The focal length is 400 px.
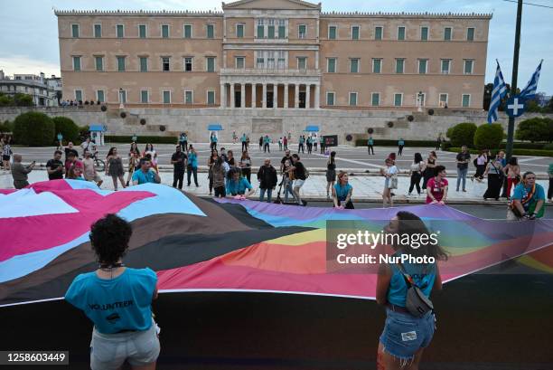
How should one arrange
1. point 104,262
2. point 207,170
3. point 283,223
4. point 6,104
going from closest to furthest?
1. point 104,262
2. point 283,223
3. point 207,170
4. point 6,104

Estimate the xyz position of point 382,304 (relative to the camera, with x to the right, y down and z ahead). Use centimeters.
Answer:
(73, 82, 277)

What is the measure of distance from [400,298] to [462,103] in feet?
211

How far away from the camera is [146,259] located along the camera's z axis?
439 cm

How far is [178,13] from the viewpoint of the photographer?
58.7 meters

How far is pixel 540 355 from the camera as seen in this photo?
385cm

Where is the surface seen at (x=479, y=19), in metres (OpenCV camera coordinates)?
(28.78, -23.46, 57.25)

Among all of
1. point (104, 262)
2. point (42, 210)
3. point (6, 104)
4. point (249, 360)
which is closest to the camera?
point (104, 262)

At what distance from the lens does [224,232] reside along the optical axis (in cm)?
541

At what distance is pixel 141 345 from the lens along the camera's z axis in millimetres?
2496

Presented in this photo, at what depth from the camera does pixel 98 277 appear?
7.84 ft

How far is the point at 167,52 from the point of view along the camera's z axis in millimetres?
59750

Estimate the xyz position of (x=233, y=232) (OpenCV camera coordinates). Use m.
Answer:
(-0.57, 0.63, 5.37)

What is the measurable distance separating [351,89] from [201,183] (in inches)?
1900

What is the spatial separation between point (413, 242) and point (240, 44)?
60049 millimetres

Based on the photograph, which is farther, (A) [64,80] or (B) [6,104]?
(B) [6,104]

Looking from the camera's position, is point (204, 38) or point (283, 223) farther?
point (204, 38)

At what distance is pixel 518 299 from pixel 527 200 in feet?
8.06

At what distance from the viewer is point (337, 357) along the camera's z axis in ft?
12.6

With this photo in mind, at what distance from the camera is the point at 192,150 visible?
1490cm

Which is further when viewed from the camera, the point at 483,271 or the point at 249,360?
the point at 483,271

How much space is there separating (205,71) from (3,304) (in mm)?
59528

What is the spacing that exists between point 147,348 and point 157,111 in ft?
154
